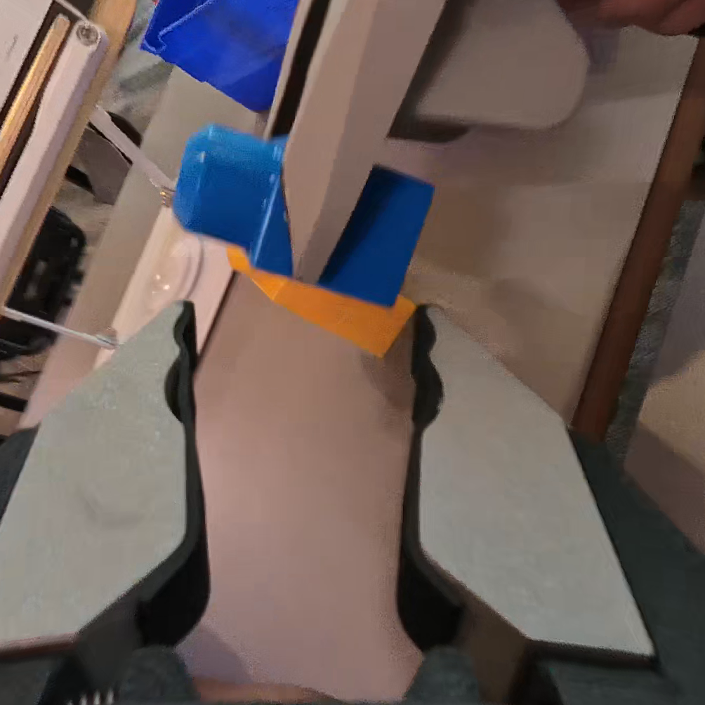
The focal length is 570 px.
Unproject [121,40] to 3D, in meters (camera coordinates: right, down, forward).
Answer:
(-0.144, -0.193, 0.340)

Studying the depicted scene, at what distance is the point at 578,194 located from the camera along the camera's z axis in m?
0.248

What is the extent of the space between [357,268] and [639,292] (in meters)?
0.133

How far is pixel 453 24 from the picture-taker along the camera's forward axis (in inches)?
4.60

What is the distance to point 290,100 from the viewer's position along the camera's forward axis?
0.150 meters

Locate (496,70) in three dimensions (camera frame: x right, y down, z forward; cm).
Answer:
(3.0, -5.9, 12.2)

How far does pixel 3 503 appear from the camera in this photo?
0.074m

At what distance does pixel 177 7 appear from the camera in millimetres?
428

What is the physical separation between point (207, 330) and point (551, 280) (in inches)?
9.73

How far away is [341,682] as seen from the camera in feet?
0.788

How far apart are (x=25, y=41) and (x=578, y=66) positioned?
1.072 ft

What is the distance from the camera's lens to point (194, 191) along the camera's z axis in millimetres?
126

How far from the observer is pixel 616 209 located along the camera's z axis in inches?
9.25

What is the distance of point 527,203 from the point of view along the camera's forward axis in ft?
0.866

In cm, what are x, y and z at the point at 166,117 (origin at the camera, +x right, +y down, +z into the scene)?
(-21.1, -26.5, 62.2)
